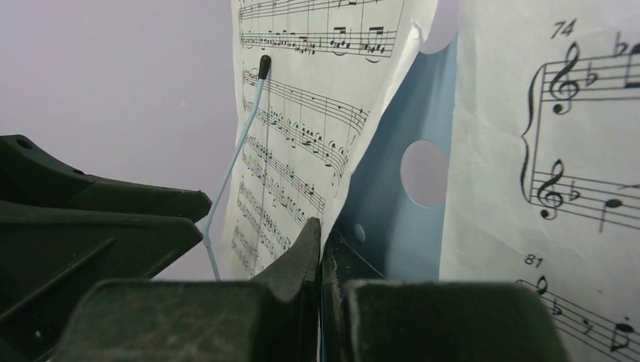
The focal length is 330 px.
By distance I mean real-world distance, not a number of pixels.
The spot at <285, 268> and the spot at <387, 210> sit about 41 millimetres from each other.
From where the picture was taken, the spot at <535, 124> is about 65 millimetres away.
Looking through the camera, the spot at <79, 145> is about 524 millimetres away.
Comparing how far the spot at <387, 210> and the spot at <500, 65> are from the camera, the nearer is the spot at <500, 65>.
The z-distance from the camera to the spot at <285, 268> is 87 millimetres.
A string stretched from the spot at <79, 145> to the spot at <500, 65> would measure 629 millimetres.
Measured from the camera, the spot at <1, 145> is 171 millimetres away.
